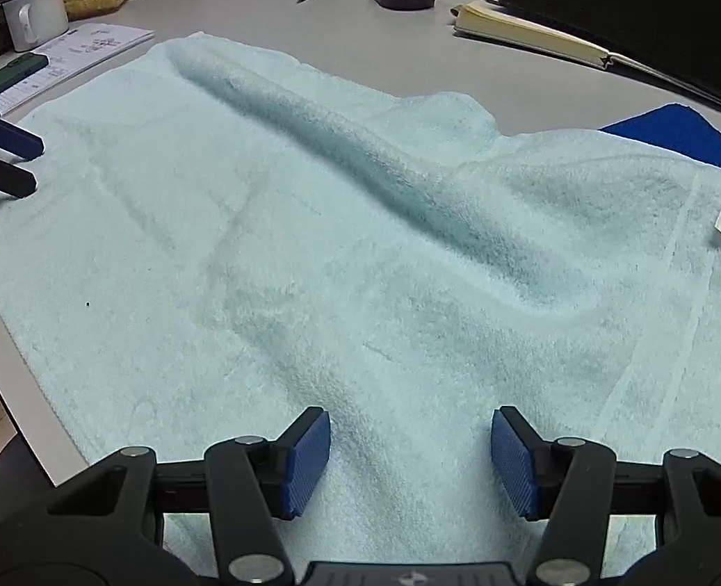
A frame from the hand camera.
Input: At what distance from the camera does the towel near [384, 263] appear, in millimeters?
Output: The camera is 219mm from the towel near [384, 263].
Input: How far away from the viewer does the blue cloth near [705, 142] sit, in millimeters?
Output: 264mm.
Input: In this photo, does point [284, 51] lie less than 200mm from the point the shot was taken from?
Output: no
Input: So how far away from us is point [409, 245] in this picture, in millimeters?
Output: It's 226mm away.
Input: depth from camera for point [297, 158]
I need it in millimeters.
Output: Its depth is about 284mm.
Input: camera-to-point [12, 176] minus camera-to-point [225, 377], in millimeters?
Output: Something like 86mm.
